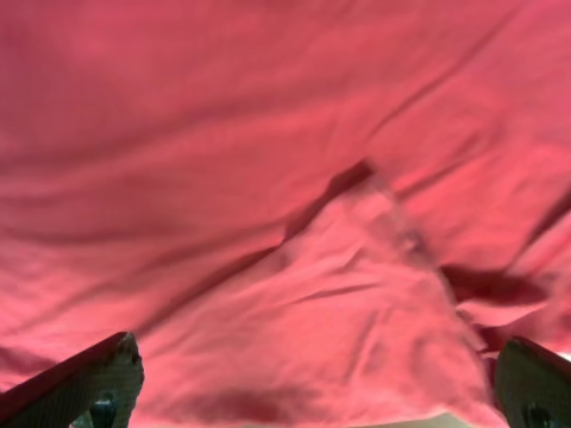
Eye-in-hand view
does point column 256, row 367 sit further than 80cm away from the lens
No
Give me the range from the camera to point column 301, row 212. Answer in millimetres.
241mm
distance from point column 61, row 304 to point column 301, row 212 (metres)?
0.237m
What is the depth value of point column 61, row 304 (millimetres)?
342mm
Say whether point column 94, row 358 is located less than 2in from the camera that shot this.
No
